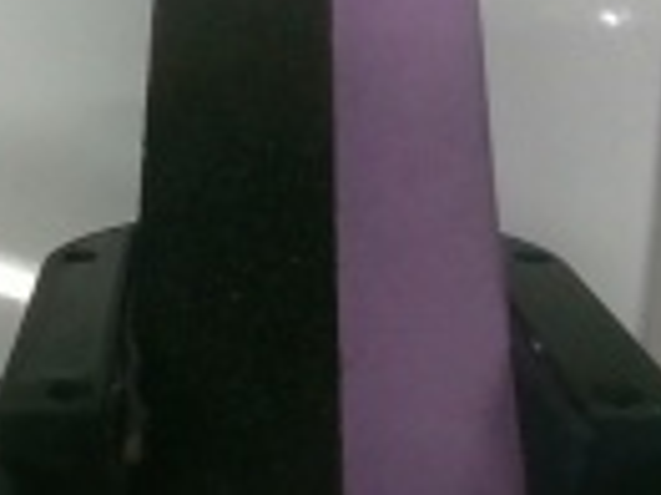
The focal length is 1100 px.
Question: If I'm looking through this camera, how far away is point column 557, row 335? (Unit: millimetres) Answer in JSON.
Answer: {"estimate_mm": 85}

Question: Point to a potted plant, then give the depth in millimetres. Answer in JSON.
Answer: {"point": null, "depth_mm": null}

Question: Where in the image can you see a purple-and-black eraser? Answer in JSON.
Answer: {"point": [330, 234]}

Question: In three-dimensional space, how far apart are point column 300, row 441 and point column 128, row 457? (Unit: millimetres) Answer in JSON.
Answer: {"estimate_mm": 13}

